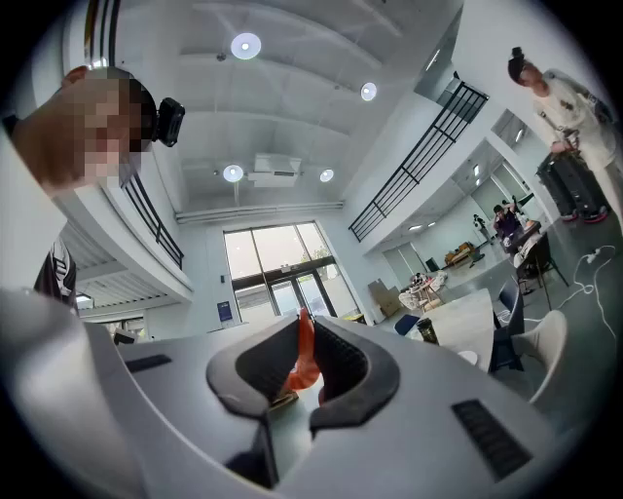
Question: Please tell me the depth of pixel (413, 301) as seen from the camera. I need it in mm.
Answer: about 2167 millimeters

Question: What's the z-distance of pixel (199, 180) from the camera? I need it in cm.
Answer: about 393.4 centimeters

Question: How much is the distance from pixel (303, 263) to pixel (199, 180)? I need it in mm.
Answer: about 4494 millimeters

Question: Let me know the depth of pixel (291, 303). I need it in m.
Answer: about 4.111 meters

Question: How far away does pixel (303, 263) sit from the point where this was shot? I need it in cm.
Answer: about 490.2 centimeters

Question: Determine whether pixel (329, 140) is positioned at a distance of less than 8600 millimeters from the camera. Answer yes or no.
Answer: yes

